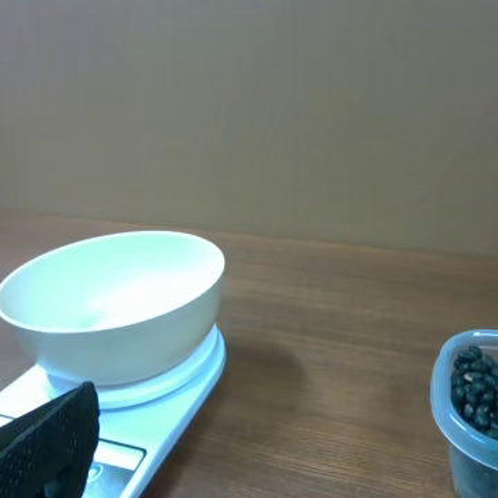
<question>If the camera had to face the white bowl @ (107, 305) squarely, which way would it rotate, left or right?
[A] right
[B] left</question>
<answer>[B] left</answer>
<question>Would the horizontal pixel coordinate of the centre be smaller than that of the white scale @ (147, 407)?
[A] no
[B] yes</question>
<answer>[A] no</answer>
